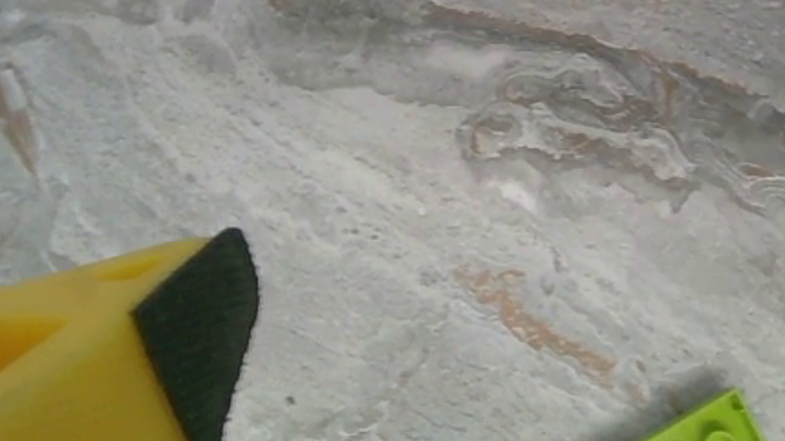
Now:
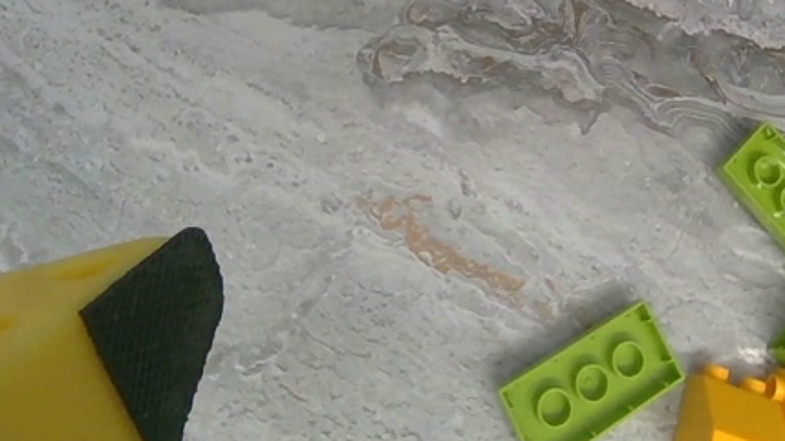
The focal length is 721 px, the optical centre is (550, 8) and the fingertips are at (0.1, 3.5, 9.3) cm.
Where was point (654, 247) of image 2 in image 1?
[746, 332]
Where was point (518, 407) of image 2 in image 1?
out of view
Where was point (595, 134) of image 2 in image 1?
[686, 213]
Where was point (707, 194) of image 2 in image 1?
out of view
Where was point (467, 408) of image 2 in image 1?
out of view
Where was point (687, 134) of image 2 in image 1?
[780, 215]
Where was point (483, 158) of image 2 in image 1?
[576, 235]
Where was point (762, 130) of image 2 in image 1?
out of view
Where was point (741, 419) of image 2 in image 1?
out of view
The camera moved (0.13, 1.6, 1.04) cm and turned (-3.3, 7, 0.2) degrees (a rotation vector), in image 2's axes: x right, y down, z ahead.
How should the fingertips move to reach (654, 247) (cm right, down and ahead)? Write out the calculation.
In image 1: (746, 332)
Lens distortion: small
Without the rotation = (746, 332) rotated by (3.3, -7, -0.2) degrees = (652, 276)
Shift in y = 276 − 247 = 29 px
Pixels from centre = 276 − 8 = 268 px
Depth = (focal length × move down − pixels from centre × move ahead) / shift = (721 × 1.6 − 268 × 1.04) / 29 = (1153.6 − 278.72) / 29 = 874.88 / 29 = 30.2 cm
Right of the camera = (x − centre x) × depth / focal length = (654 − 550) × 30.2 / 721 = 4.4 cm
Down from the camera = (y − centre y) × depth / focal length = (247 − 8) × 30.2 / 721 = 10.0 cm
From the fingertips = (right, down, depth) − fingertips = (4.4, 10.0, 30.2) − (0.1, 3.5, 9.3) = (4.3, 6.5, 20.9) cm
Would closing now pinch that exact spot? no
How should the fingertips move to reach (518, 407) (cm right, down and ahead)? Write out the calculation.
In image 1: out of view, so can't triangulate
Estimated depth ≈ 25.5 cm
Right of the camera ≈ -1.1 cm
Down from the camera ≈ 14.3 cm
From the fingertips = (right, down, depth) − fingertips = (-1.1, 14.3, 25.5) − (0.1, 3.5, 9.3) = (-1.2, 10.8, 16.2) cm
Would closing now pinch that exact spot? no
